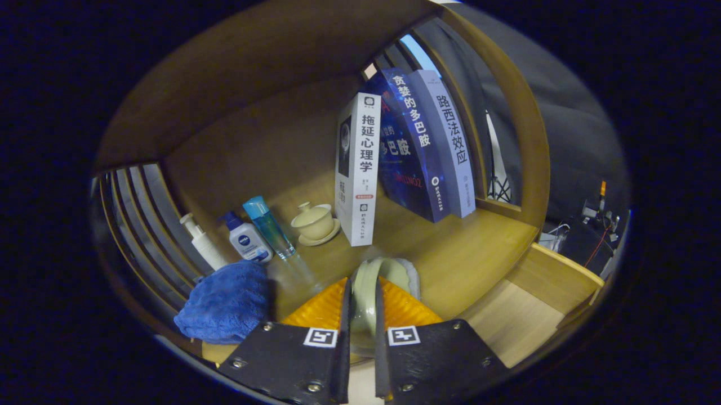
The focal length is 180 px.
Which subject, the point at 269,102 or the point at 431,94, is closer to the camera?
the point at 431,94

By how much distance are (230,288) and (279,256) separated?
15.3 centimetres

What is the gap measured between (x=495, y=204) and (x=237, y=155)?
1.553 ft

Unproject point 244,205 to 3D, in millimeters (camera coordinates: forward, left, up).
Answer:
(259, 200, 9)

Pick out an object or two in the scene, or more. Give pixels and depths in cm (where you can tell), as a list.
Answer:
- dark blue cap [232, 220]: 27.5 cm
- crumpled blue cloth [225, 304]: 14.1 cm
- pale green cup [388, 275]: 15.2 cm
- pale lidded tea bowl [312, 220]: 28.7 cm
- white pump bottle [201, 243]
- wooden countertop [450, 253]: 20.2 cm

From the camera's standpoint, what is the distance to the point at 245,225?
0.287m

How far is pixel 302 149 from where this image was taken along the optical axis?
34.5cm

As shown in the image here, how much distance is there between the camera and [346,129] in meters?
0.268

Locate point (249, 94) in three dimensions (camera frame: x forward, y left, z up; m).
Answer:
(0.235, 0.226, 0.259)

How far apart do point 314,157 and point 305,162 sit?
2.3cm

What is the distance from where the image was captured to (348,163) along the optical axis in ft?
0.848

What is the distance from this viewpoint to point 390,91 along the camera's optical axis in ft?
0.615

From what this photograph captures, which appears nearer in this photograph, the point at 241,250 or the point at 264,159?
the point at 241,250

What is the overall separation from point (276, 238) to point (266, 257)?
6.3cm

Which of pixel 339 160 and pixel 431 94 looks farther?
pixel 339 160

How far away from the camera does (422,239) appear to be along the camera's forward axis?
0.246m

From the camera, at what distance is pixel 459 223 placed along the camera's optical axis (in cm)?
24.5

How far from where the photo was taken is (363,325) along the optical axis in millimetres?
104
